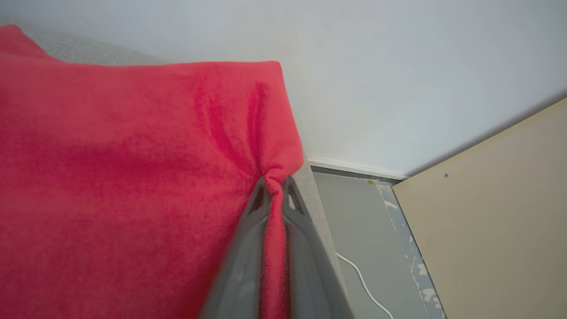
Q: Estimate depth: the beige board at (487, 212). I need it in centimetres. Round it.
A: 56 cm
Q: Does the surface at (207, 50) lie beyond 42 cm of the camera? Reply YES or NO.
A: NO
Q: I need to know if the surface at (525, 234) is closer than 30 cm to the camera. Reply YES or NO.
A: NO
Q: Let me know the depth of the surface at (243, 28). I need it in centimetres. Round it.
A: 29 cm
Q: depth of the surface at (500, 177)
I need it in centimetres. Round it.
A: 56 cm
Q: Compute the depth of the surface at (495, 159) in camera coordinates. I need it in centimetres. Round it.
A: 57 cm
